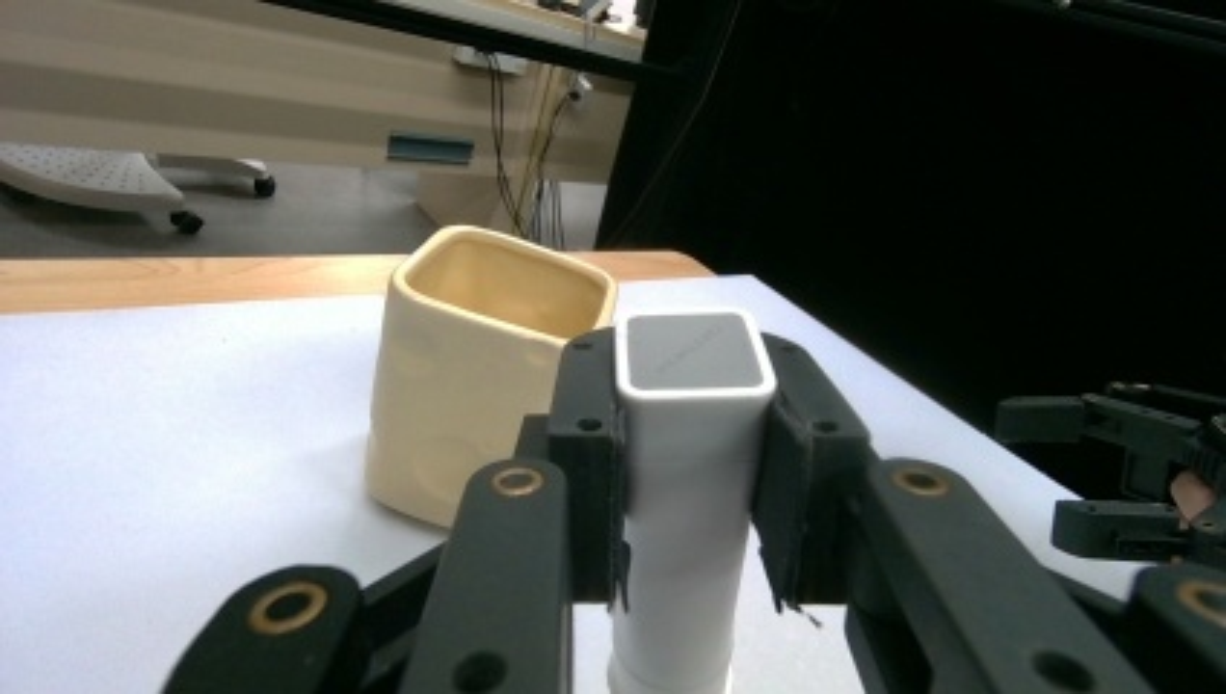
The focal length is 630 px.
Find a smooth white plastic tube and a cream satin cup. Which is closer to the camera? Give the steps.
Smooth white plastic tube: pixel (695, 374), depth ≈ 9.2 cm
Cream satin cup: pixel (495, 296), depth ≈ 29.8 cm
Compare the depths: 9.2 < 29.8
Closer: smooth white plastic tube
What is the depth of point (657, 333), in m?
0.099
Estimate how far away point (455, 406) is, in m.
0.234
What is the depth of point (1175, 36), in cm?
87.3
